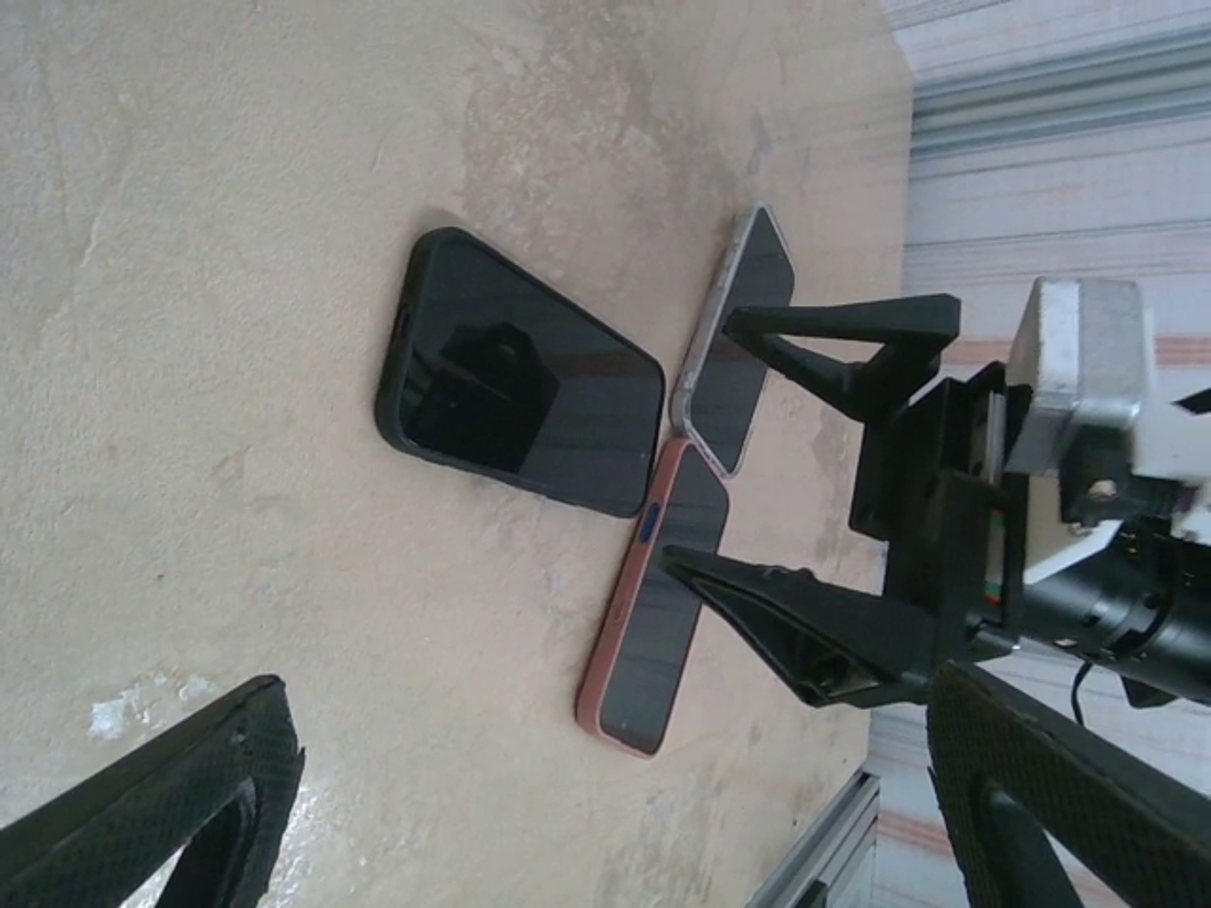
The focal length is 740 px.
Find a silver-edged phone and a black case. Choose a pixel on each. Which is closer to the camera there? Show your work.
Silver-edged phone: at (723, 400), depth ≈ 40.1 cm
Black case: at (523, 375), depth ≈ 26.8 cm
Compare the depths: 26.8 < 40.1
Closer to the camera: black case
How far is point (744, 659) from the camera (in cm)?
47.6
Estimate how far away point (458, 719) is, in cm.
26.2
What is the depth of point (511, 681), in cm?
28.6
